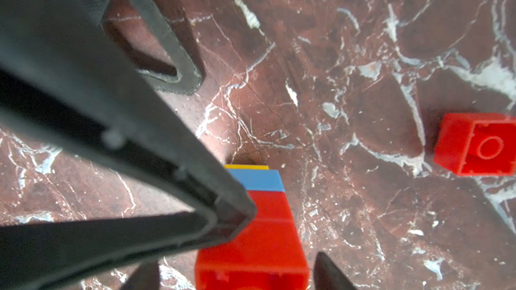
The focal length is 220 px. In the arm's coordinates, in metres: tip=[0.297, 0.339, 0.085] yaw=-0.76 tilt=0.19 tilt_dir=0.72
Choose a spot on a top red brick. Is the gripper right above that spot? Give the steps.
Top red brick: pixel (250, 267)
Where the gripper would land: (237, 262)
Offset right in the picture ≈ 0.003 m
Offset up in the picture ≈ 0.023 m (as if seen from straight overhead; perspective puts the point's pixel below the landing spot)
Picture right, in the arm's axes = (cos(yaw), sin(yaw)) = (cos(-0.76), sin(-0.76)) = (0.725, -0.689)
Picture up, in the arm's axes = (-sin(yaw), cos(yaw)) = (0.689, 0.725)
Move = offset right · picture right + offset up · picture up = 0.003 · (0.725, -0.689) + 0.023 · (0.689, 0.725) = (0.018, 0.015) m
New position = tip + move = (0.297, 0.339) + (0.018, 0.015) = (0.315, 0.354) m
Length of the move = √(0.018² + 0.015²) = 0.023 m
Lined up (within 0.02 m)? 0.023 ≥ 0.02, so no
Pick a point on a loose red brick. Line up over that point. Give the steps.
Loose red brick: pixel (482, 146)
Where the gripper would land: (237, 262)
Offset right in the picture ≈ 0.144 m
Offset up in the picture ≈ 0.035 m
Picture right, in the arm's axes = (cos(yaw), sin(yaw)) = (cos(-0.76), sin(-0.76)) = (0.725, -0.689)
Picture up, in the arm's axes = (-sin(yaw), cos(yaw)) = (0.689, 0.725)
Move = offset right · picture right + offset up · picture up = 0.144 · (0.725, -0.689) + 0.035 · (0.689, 0.725) = (0.129, -0.074) m
New position = tip + move = (0.297, 0.339) + (0.129, -0.074) = (0.426, 0.265) m
Length of the move = √(0.129² + (-0.074)²) = 0.149 m
Lined up before the move (within 0.02 m)? 0.149 ≥ 0.02, so no
